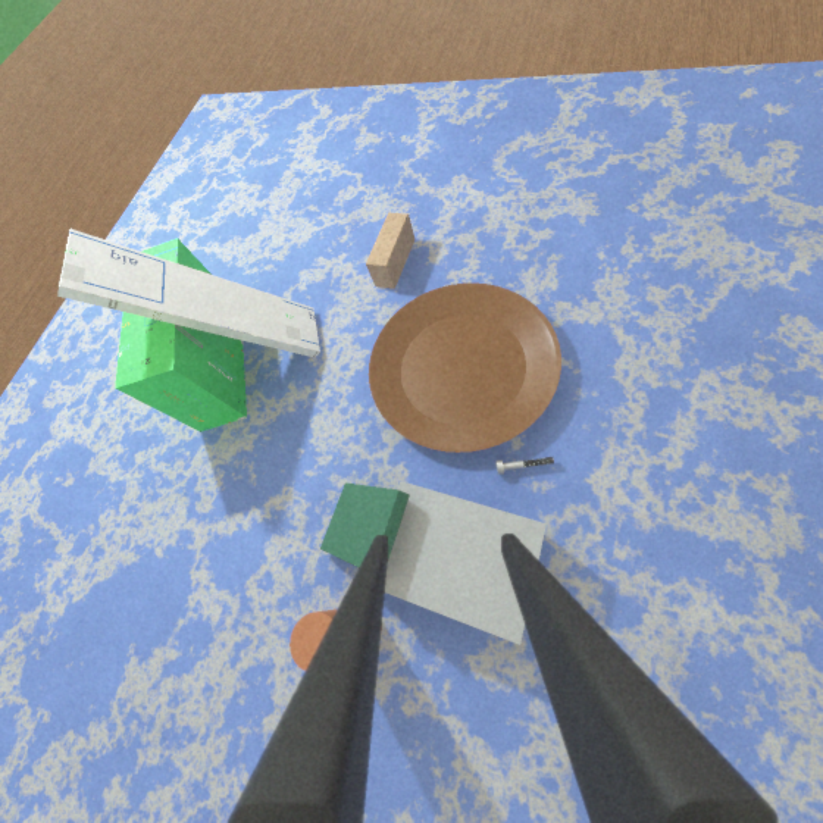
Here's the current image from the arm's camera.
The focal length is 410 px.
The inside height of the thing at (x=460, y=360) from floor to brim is 11 millimeters.
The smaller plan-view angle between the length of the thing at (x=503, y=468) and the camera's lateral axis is 5°.
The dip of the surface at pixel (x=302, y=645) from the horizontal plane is 0°.
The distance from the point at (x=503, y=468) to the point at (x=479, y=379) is 82 millimeters.
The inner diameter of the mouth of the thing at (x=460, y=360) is 162 millimeters.
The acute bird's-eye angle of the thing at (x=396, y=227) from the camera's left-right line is 71°.
